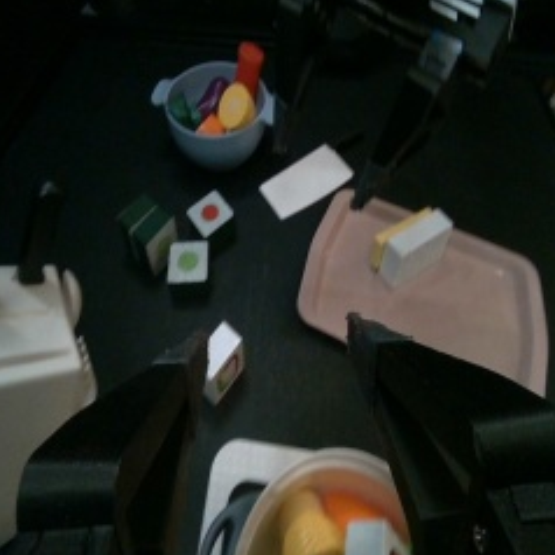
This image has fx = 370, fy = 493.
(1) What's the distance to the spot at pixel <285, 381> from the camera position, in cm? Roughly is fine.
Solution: Around 31 cm
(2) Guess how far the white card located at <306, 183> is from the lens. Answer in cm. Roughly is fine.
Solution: Around 42 cm
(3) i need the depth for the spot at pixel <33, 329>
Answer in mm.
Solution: Around 201 mm
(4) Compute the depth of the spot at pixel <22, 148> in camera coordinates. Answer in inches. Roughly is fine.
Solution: Around 17 in
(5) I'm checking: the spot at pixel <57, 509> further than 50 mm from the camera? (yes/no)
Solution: Yes
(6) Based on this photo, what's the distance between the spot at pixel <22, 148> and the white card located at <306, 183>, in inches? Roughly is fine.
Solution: Around 14 in
